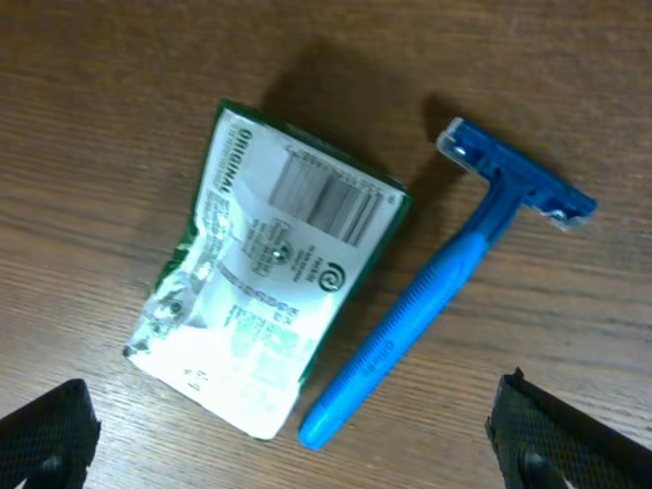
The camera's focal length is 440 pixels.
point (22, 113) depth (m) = 0.155
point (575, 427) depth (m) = 0.073
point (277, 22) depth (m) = 0.131
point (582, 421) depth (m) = 0.074
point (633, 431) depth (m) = 0.136
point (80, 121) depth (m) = 0.151
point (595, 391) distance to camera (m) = 0.136
